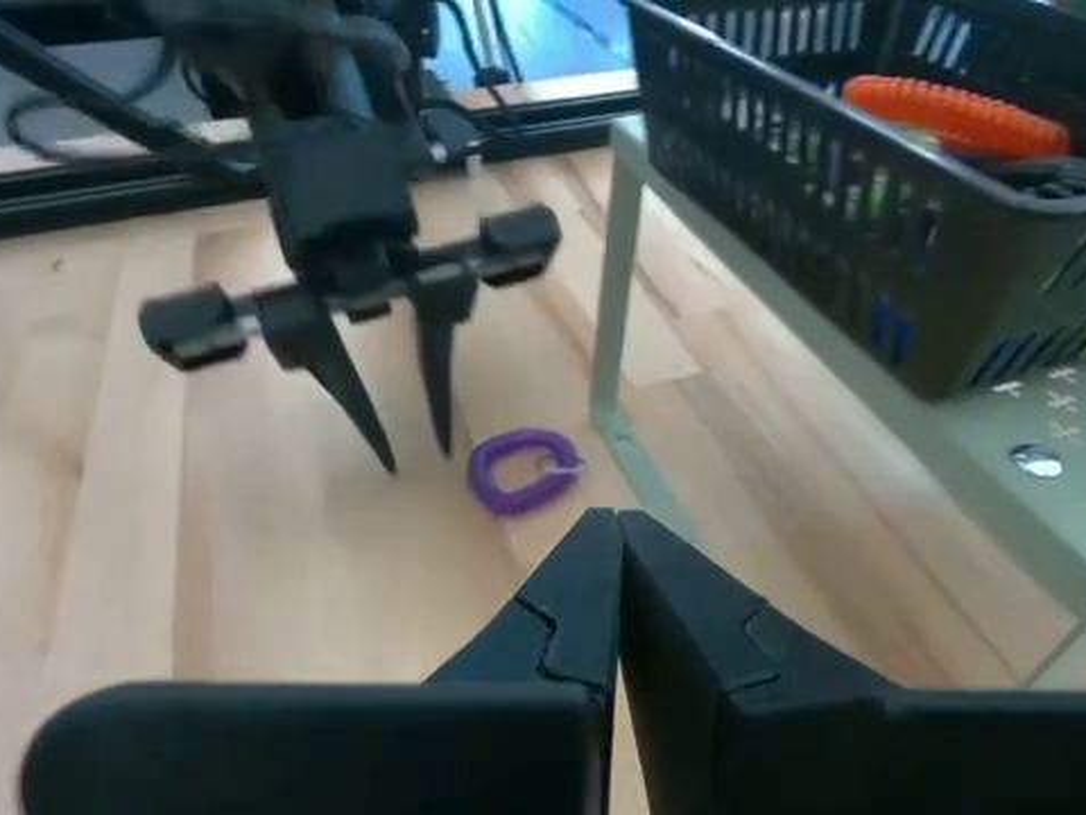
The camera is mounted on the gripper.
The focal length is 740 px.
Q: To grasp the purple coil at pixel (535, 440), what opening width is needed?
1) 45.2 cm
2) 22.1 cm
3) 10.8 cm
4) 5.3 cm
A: 4
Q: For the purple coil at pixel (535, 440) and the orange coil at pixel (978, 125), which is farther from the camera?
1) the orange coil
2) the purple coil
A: 2
